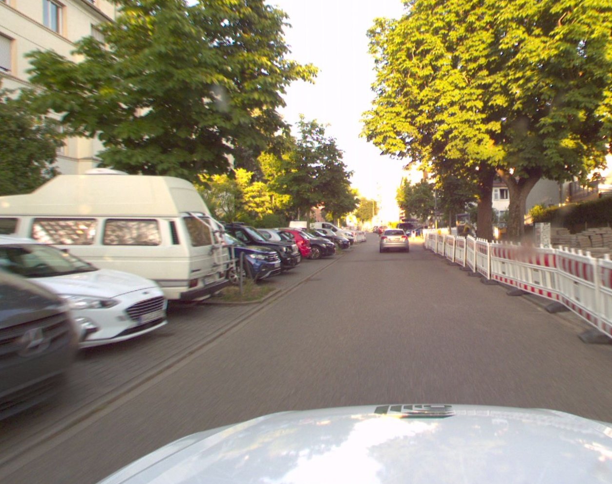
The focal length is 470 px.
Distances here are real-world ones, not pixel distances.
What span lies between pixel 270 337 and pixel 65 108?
20.1ft

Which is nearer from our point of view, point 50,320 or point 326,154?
point 50,320

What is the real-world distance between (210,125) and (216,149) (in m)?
1.41

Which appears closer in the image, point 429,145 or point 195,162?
point 195,162

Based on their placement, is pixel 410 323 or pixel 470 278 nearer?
pixel 410 323

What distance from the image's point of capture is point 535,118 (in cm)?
1709

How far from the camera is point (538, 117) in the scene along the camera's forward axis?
54.3 ft

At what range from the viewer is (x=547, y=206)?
106 ft

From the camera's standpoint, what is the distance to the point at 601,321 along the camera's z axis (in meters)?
5.71

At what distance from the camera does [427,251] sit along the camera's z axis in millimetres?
26682

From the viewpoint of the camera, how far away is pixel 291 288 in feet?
41.6

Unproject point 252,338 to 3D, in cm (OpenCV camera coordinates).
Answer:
(-68, 134, 712)

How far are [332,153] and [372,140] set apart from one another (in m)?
6.93

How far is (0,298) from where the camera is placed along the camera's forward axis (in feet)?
13.8

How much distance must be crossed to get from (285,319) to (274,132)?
6658 millimetres

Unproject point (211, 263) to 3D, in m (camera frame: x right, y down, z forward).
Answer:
(-1.62, 0.37, 9.27)

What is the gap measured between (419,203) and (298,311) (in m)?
48.1

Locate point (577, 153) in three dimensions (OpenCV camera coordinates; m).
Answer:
(9.97, -3.18, 15.64)

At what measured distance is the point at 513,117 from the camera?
16942 millimetres

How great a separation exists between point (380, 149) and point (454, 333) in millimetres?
14629

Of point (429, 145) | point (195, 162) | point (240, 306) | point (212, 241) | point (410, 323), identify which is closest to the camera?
point (410, 323)

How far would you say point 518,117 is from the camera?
17229 millimetres

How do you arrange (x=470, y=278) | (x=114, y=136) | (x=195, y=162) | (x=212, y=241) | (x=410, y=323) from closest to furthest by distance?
(x=410, y=323) → (x=212, y=241) → (x=114, y=136) → (x=195, y=162) → (x=470, y=278)
